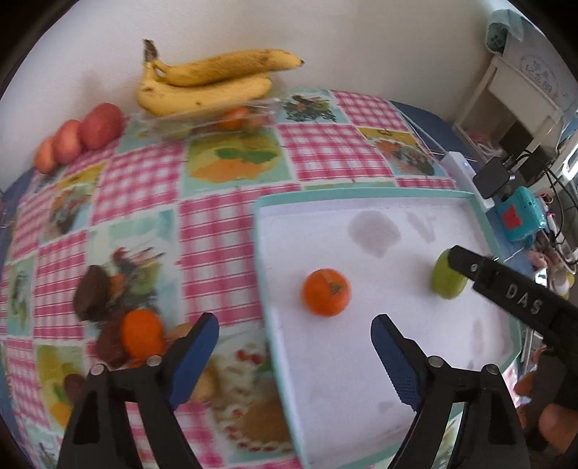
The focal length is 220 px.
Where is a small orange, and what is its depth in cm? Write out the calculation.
Pixel: (326, 292)
Endpoints: (310, 274), (342, 310)
Size in the image = sqrt((342 - 310)^2 + (310 - 274)^2) = 48 px
Physical size: about 3.5 cm
Distance from the camera = focal length * physical size / size in the image = 220 * 3.5 / 48 = 16.0 cm
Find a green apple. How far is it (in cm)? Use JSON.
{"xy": [448, 282], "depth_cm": 16.4}
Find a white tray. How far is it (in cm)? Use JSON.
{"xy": [346, 414], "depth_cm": 13.9}
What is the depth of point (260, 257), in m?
0.152
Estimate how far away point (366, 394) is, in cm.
14.7
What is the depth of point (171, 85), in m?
0.182
